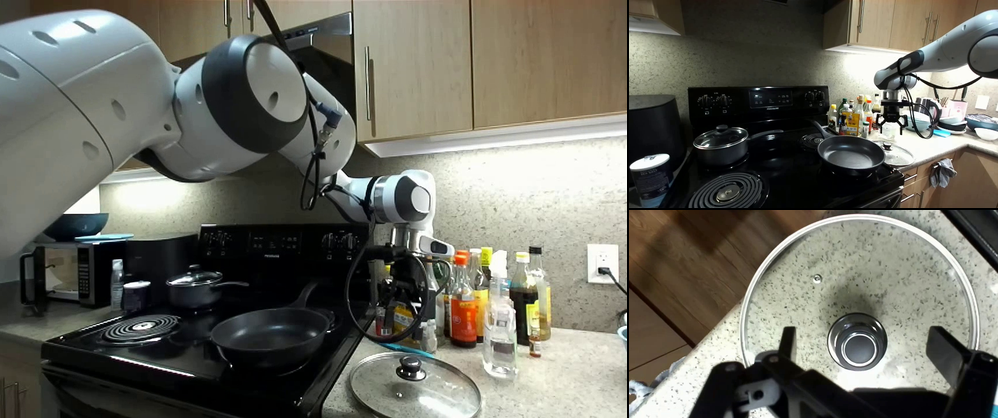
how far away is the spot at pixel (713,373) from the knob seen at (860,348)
About 5.8 in.

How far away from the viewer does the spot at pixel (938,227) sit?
About 10.2 in.

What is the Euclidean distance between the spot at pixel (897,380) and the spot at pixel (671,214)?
About 48.8 in.

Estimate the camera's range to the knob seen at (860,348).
About 8.8 in.

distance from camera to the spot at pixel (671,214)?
About 44.3 in.

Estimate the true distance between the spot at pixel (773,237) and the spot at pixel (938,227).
About 36.5 in.

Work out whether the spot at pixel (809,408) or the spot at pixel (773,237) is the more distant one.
The spot at pixel (773,237).

